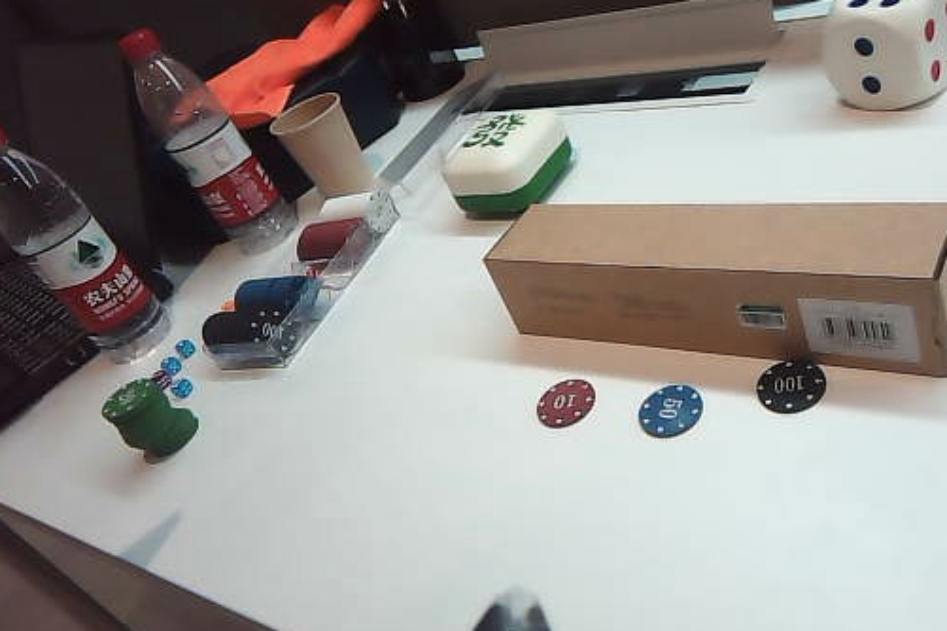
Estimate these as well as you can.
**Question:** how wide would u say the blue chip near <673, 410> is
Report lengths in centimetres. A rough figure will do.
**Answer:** 4

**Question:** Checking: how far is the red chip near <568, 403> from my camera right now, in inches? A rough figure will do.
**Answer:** 21

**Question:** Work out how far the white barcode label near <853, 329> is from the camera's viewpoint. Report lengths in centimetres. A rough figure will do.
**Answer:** 46

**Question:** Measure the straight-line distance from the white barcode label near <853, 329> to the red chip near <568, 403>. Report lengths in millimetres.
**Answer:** 180

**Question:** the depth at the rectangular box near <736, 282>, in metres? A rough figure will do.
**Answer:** 0.48

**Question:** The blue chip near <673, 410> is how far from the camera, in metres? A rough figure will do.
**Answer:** 0.50

